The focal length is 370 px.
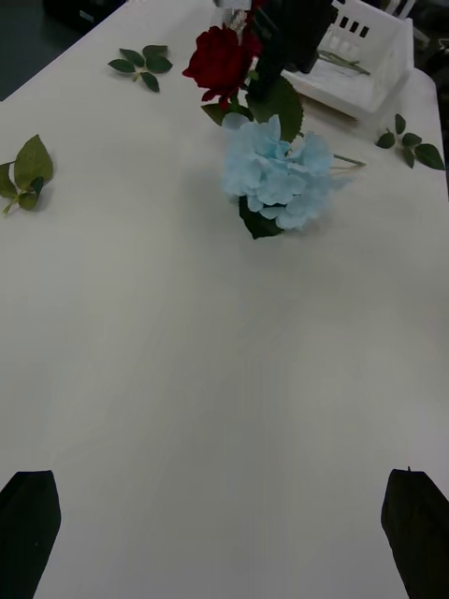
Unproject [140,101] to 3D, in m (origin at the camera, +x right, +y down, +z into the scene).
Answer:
(-0.132, -0.321, 0.588)

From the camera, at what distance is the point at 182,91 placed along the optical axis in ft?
2.082

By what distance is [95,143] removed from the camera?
51.5 centimetres

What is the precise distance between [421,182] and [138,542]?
0.723 metres

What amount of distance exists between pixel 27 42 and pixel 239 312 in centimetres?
211.8

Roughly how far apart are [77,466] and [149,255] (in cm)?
24.0

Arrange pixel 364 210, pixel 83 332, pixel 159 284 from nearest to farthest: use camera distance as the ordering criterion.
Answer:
pixel 83 332, pixel 159 284, pixel 364 210

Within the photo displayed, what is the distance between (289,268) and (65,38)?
6.973ft

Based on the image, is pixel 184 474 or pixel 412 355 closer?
pixel 184 474

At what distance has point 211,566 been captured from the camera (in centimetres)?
30.3

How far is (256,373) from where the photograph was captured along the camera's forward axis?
40.2 cm

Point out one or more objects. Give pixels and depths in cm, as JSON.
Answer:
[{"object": "hydrangea", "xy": [275, 177], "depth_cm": 44.6}]

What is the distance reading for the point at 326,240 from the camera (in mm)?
538

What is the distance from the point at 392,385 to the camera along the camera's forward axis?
440 mm

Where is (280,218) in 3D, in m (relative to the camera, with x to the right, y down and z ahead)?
(0.077, -0.108, 0.488)

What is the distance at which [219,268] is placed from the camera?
0.461 meters

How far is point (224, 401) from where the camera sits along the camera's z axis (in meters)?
0.377
